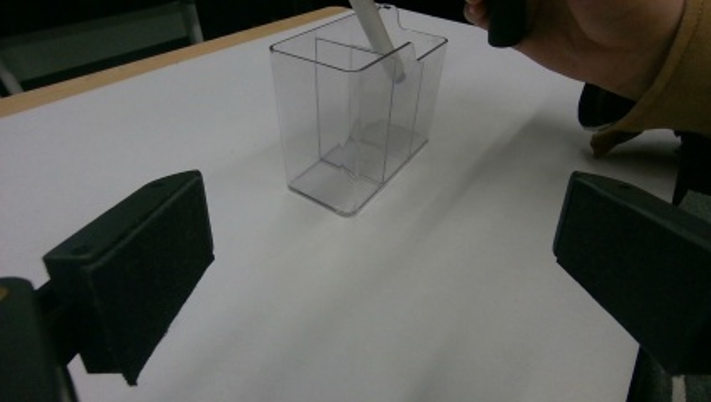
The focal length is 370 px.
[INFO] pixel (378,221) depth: 25 cm
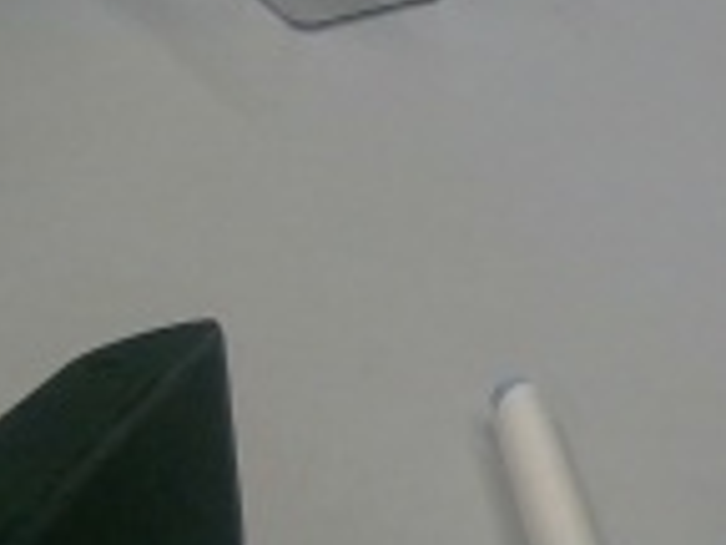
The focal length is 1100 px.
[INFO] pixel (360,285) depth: 28 cm
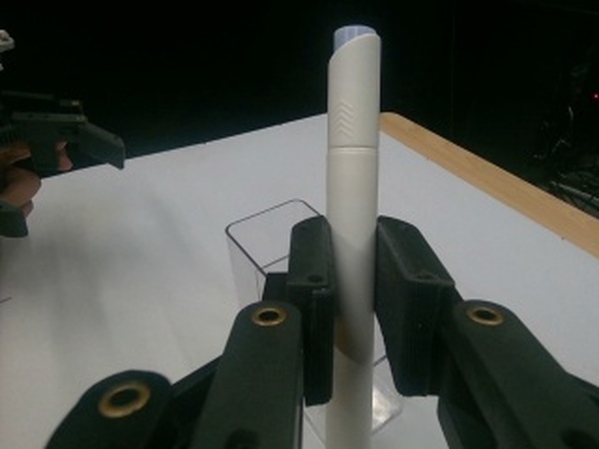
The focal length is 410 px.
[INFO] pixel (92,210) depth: 45 cm
